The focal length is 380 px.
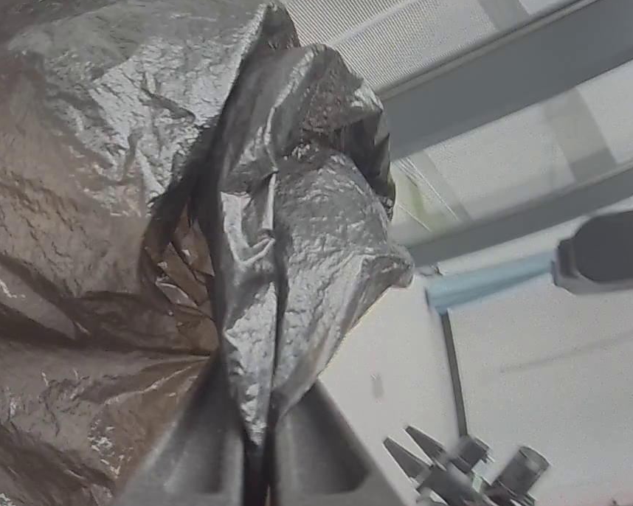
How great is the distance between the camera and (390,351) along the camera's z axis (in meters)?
2.019

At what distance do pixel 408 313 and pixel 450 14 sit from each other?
197.3cm

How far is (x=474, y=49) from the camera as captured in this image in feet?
2.572

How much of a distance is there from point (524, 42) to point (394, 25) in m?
0.312

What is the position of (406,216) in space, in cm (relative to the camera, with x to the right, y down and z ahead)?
(44.6, -16.9, 190.1)

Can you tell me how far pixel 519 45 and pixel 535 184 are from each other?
114.6 cm

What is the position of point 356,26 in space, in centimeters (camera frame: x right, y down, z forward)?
(9.6, -44.9, 69.1)

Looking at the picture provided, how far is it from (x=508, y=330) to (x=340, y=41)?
8.915 feet

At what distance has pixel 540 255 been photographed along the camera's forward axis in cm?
262.2

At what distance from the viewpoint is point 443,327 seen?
305.7 centimetres

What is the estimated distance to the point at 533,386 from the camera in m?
2.668

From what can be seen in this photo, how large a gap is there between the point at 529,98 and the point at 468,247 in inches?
59.90

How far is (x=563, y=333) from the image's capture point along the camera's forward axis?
2649 mm

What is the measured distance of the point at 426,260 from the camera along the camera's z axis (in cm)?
228.7

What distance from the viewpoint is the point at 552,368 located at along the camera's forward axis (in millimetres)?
2635

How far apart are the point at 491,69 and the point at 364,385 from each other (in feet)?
4.323

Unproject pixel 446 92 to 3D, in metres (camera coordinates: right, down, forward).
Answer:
(0.312, -0.352, 0.822)

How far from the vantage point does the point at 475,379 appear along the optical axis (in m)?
2.879
